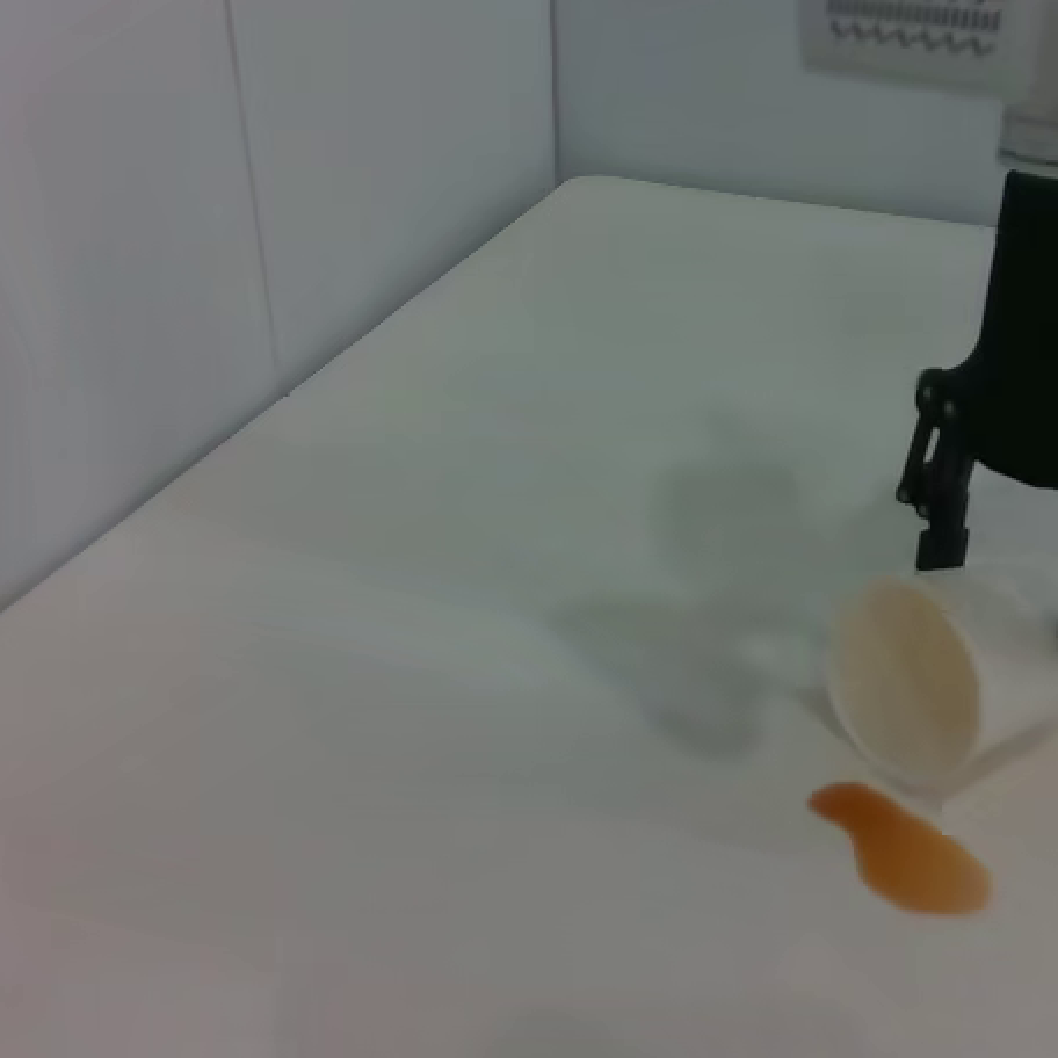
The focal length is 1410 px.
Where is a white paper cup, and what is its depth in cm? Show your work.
Location: (952, 674)
Edges: (866, 754), (1032, 588)
Apparent size = √((1032 - 866)² + (754 - 588)²) = 235 px
Physical size ≈ 7.9 cm
Distance = focal length · physical size / apparent size = 1410 · 7.9 / 235 = 47.4 cm
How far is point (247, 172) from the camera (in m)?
0.640
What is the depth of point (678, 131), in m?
0.967
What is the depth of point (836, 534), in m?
0.605
